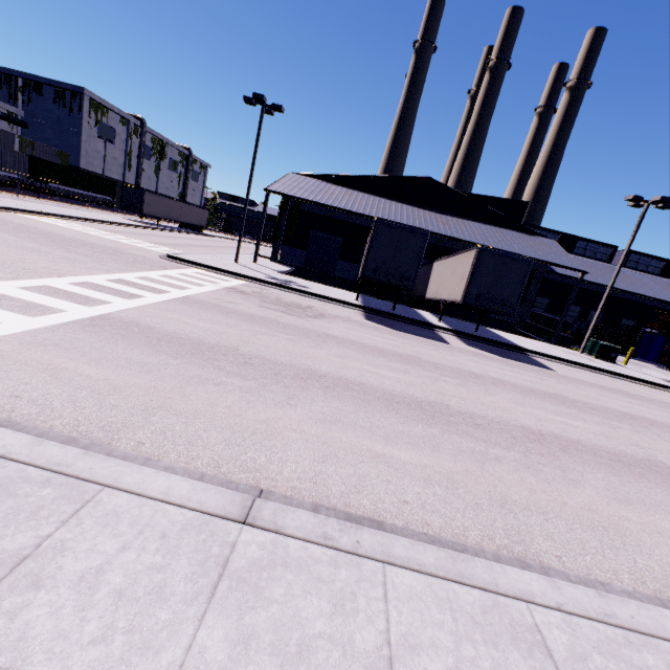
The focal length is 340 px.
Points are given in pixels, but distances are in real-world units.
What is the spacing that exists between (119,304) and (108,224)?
26.2m

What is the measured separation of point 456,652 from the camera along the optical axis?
2.33m

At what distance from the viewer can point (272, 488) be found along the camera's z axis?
378 cm

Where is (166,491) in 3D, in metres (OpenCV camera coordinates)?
(-1.51, 1.40, 3.01)

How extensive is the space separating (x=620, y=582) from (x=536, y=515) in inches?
38.0

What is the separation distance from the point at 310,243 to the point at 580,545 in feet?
97.8

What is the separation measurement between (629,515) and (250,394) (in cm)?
622

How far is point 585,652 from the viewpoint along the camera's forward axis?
2.56 metres

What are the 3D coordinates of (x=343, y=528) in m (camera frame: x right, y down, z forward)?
(0.08, 1.79, 3.11)

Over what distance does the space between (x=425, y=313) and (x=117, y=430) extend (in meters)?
20.1

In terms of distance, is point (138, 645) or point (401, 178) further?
point (401, 178)

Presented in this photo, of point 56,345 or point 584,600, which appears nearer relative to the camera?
point 584,600

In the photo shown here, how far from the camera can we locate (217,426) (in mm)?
4645

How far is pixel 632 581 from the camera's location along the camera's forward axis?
12.4 ft

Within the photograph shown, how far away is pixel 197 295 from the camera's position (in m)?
11.9

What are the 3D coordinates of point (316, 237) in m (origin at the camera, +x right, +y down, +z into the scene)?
(-1.70, -9.09, 31.11)

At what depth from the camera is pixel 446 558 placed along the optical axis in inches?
121

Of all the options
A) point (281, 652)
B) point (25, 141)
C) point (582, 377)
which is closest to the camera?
point (281, 652)

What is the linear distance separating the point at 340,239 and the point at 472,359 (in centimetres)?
2098

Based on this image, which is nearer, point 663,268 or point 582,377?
point 582,377

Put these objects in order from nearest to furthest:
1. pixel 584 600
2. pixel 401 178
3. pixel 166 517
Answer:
1. pixel 166 517
2. pixel 584 600
3. pixel 401 178

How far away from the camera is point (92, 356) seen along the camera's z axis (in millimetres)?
5684

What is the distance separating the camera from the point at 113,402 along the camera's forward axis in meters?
4.58
